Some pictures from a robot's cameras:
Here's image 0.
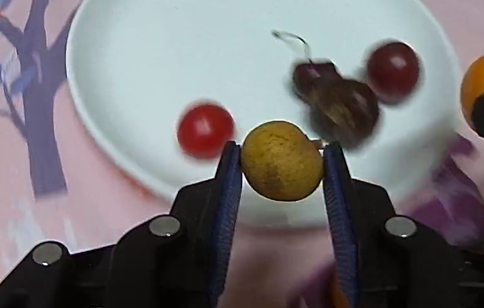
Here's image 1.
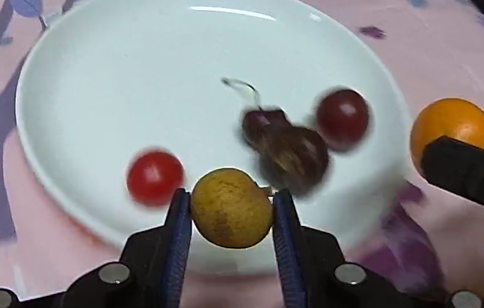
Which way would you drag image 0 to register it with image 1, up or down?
down
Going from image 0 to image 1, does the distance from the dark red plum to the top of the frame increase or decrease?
increase
